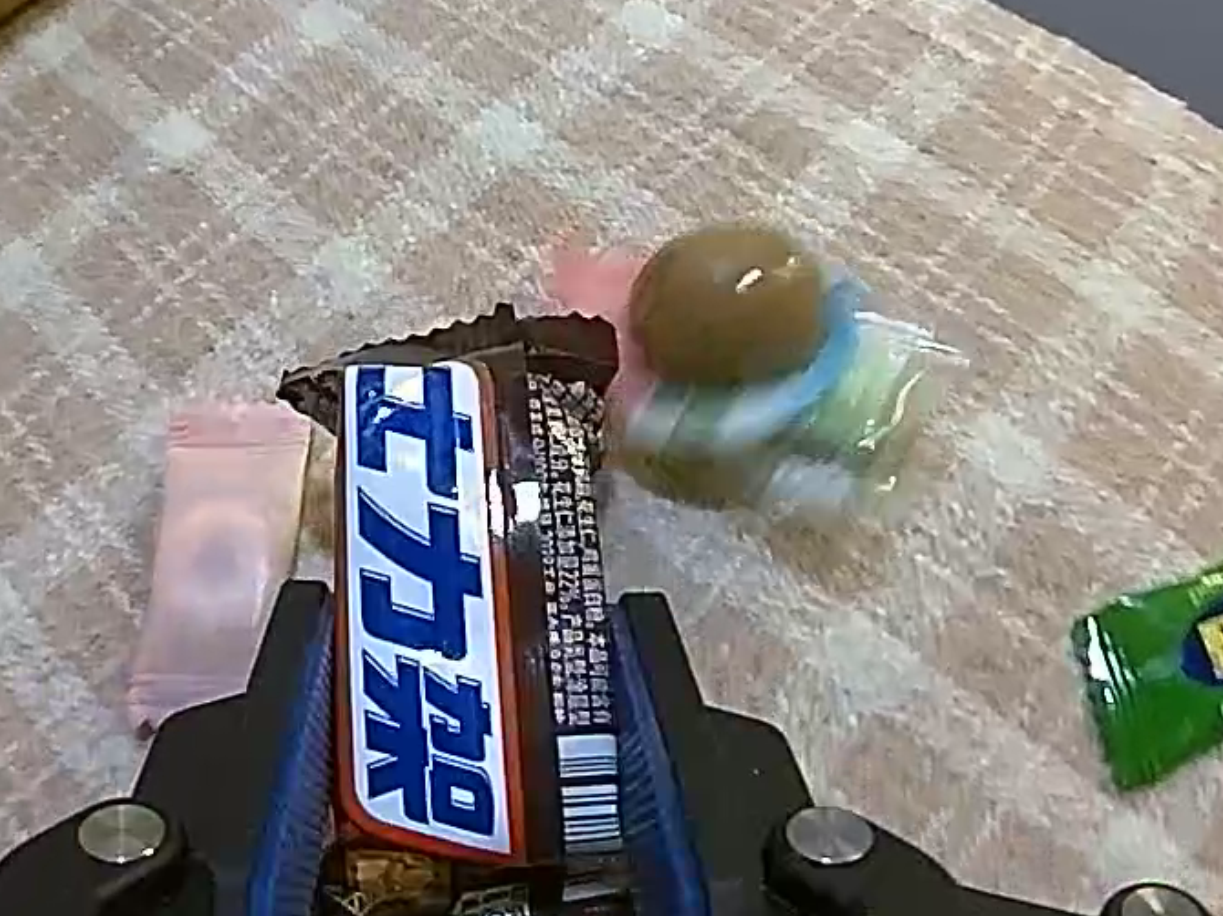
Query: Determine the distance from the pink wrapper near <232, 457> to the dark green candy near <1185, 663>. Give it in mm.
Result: 136 millimeters
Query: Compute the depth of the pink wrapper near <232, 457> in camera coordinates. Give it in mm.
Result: 160 millimeters
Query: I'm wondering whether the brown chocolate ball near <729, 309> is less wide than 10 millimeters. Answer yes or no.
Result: no
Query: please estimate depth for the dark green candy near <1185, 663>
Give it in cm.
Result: 12.1 centimeters
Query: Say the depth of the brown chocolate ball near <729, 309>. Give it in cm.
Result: 14.2 centimeters
